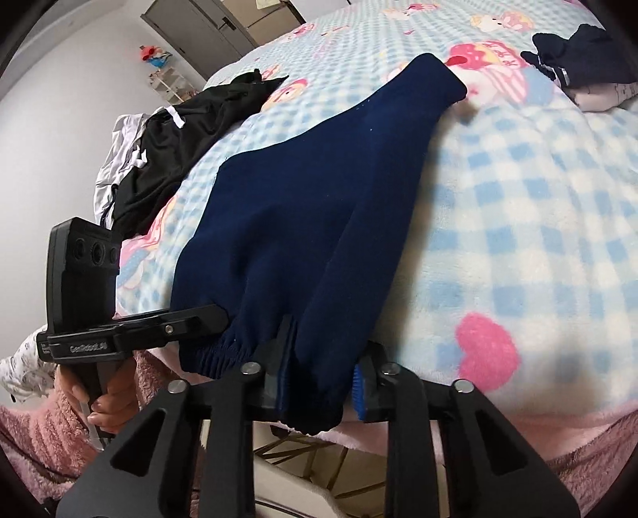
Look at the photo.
Estimate the distance from the camera to pixel (394, 96). Give it in inches.
=> ~6.0 inches
How far is pixel (234, 430) located from pixel (180, 224), in inches?
=> ~12.1 inches
Depth estimate for pixel (290, 230), please. Give it in inches.
=> ~5.9 inches
